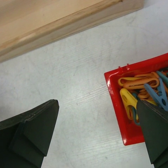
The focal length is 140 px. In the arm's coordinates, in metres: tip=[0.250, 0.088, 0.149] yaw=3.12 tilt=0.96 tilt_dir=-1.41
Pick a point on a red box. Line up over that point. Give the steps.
Red box: pixel (113, 101)
Going straight down, the gripper lands at: (113, 96)
Gap right in the image ~ 0.010 m
Gap up in the image ~ -0.005 m
Image right, in the arm's axes = (cos(yaw), sin(yaw)) = (cos(3.12), sin(3.12)) = (-1.000, 0.022)
Image up, in the arm's axes = (-sin(yaw), cos(yaw)) = (-0.022, -1.000)
Move = gap right * image right + gap up * image up = 0.010 * (-1.000, 0.022) + (-0.005) * (-0.022, -1.000) = (-0.010, 0.005) m
New position = tip + move = (0.250, 0.088) + (-0.010, 0.005) = (0.240, 0.093) m
Distance to move = sqrt((-0.010)**2 + 0.005**2) = 0.011 m
Lined up before the move (within 0.02 m)? 0.011 < 0.02, so yes
